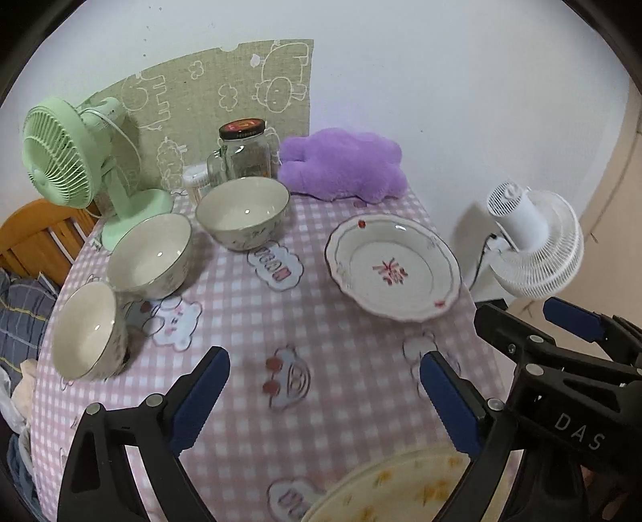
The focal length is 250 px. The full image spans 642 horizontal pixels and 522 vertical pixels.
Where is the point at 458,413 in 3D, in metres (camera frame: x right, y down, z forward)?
(0.048, 0.048, 0.069)

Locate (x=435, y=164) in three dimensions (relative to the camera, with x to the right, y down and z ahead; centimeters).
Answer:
(25.3, -26.3, 47.5)

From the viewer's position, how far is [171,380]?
21.7cm

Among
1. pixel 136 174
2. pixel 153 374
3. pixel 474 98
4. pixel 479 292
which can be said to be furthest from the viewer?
pixel 479 292

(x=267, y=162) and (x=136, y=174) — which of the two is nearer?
(x=267, y=162)

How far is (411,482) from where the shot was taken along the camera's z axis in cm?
13.3

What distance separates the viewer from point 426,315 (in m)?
0.251

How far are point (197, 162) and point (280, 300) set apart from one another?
0.356 meters

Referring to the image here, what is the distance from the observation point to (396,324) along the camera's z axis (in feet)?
0.907

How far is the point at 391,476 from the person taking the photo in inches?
5.55

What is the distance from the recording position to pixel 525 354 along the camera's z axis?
0.071m

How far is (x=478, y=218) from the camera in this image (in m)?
0.604

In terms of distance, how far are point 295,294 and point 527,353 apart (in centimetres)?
25.3

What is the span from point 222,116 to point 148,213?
0.224 metres

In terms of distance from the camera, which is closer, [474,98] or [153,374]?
[153,374]

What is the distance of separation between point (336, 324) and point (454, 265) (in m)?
0.176

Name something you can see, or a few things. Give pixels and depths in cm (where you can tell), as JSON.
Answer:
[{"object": "red flower", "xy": [393, 267], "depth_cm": 32.5}, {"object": "glass jar", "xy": [247, 150]}, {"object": "green desk fan", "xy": [76, 160]}, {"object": "wooden chair", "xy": [36, 237]}, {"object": "purple plush", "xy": [340, 164], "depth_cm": 37.0}]

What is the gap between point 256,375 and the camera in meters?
0.233
